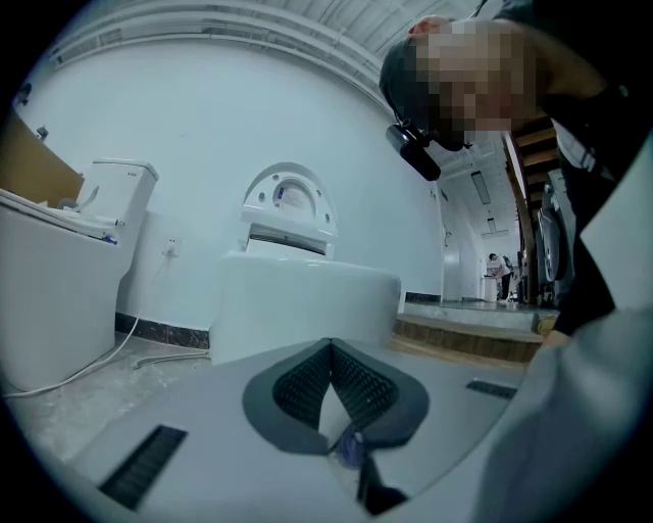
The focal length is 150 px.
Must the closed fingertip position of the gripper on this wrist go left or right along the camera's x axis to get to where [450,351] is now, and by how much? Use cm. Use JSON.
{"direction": "right", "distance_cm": 60.8}

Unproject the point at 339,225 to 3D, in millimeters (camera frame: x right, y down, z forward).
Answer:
(79, -238, 945)

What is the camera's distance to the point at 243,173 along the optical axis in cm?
67.5

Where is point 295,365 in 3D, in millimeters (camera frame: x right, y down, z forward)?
(-17, 57, 76)

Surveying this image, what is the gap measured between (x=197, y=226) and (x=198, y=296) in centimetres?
31.3

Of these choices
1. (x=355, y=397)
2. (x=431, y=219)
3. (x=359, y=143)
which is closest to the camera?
(x=355, y=397)

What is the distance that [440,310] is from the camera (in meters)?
0.98

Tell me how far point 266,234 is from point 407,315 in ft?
3.81

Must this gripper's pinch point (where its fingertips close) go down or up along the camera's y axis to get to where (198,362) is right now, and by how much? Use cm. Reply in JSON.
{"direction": "down", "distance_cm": 32.7}

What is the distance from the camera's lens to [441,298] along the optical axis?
1.72 metres

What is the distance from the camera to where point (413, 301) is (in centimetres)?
133.7

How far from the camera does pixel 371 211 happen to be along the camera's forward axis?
1.11 m

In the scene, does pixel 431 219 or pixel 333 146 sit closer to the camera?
pixel 333 146

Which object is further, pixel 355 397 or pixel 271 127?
pixel 271 127

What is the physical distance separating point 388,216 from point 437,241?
106.0cm

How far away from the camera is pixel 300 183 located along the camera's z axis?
2.444 ft

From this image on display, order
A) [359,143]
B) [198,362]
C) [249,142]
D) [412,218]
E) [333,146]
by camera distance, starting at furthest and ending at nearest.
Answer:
1. [412,218]
2. [359,143]
3. [333,146]
4. [249,142]
5. [198,362]

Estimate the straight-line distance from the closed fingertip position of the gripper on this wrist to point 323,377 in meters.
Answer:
0.03

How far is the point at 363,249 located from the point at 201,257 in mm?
930

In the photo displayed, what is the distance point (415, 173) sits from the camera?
5.366 ft

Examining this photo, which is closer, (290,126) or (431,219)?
(290,126)

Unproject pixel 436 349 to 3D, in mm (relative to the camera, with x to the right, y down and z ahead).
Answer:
(564, 446, 636)

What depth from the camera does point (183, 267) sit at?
0.53 meters

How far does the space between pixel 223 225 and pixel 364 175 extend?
3.484 feet

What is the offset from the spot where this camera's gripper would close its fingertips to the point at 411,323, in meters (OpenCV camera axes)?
(0.519, 0.319, 0.741)

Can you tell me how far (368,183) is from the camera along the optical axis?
1.13 m

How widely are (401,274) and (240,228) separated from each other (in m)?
1.23
